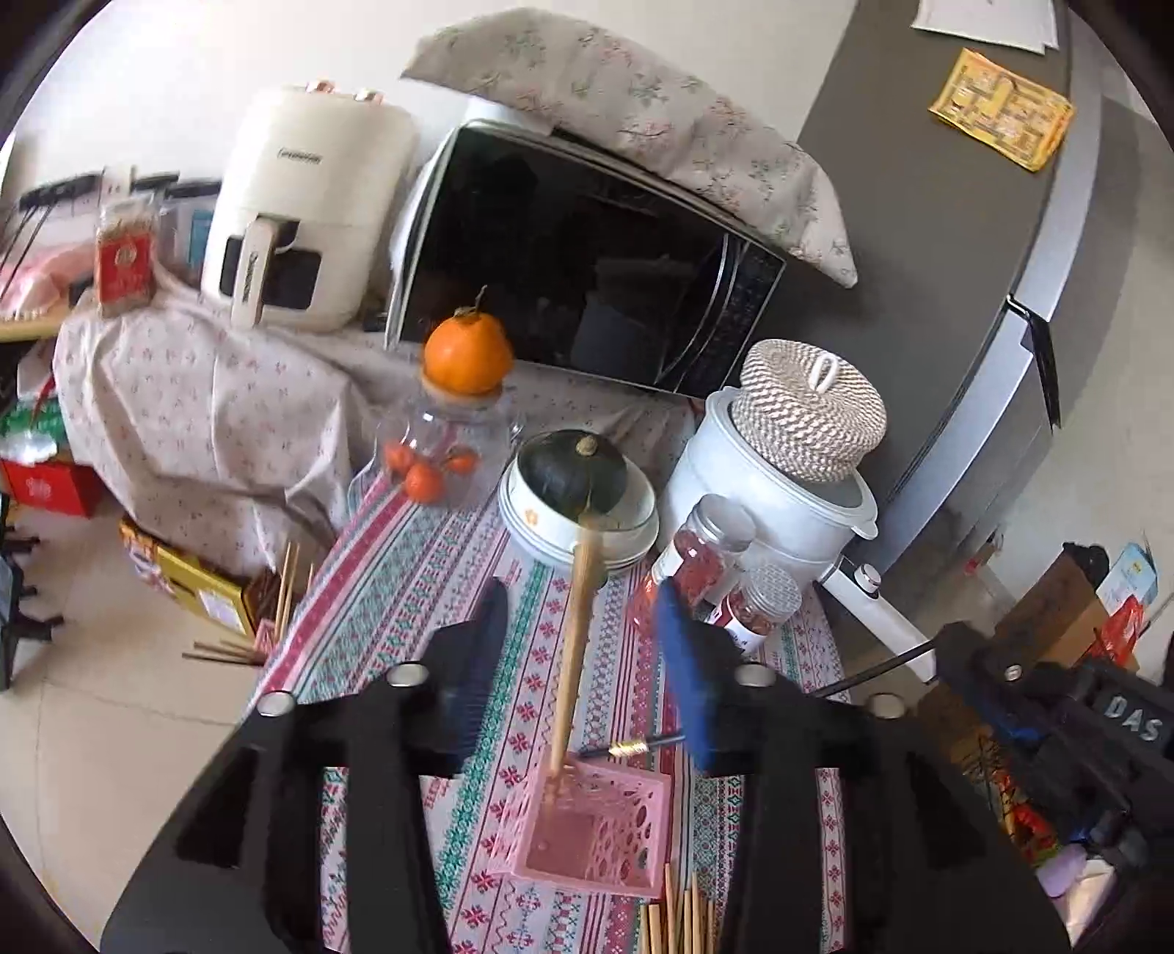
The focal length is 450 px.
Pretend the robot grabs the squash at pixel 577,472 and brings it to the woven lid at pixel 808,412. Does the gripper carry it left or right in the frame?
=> Right
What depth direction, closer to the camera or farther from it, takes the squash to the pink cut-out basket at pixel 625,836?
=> Closer
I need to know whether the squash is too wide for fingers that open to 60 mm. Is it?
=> Yes
